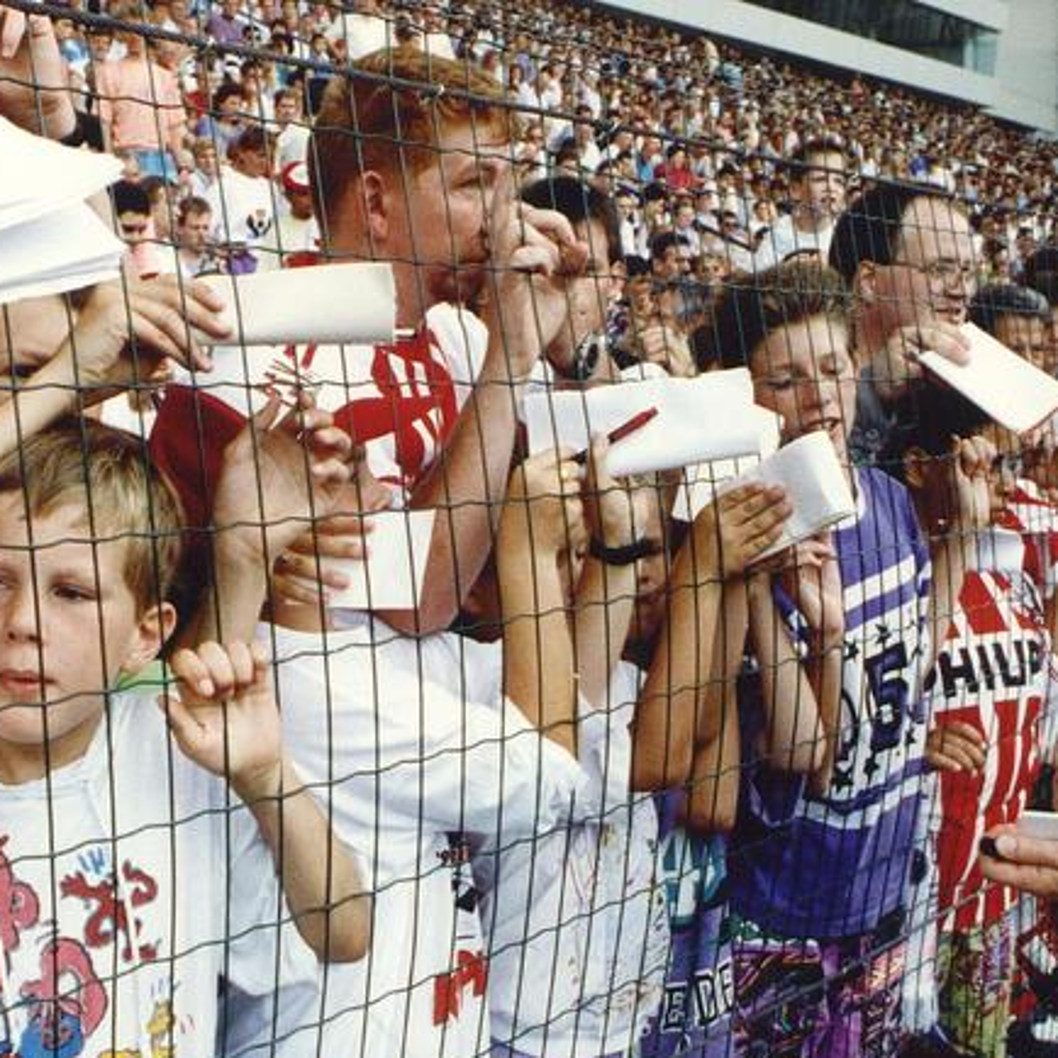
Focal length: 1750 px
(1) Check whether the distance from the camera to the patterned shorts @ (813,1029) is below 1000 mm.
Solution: No
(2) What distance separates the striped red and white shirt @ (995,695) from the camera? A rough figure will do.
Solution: It's roughly 81 in from the lens.
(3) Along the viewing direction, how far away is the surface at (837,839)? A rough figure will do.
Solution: Close to 75 in.
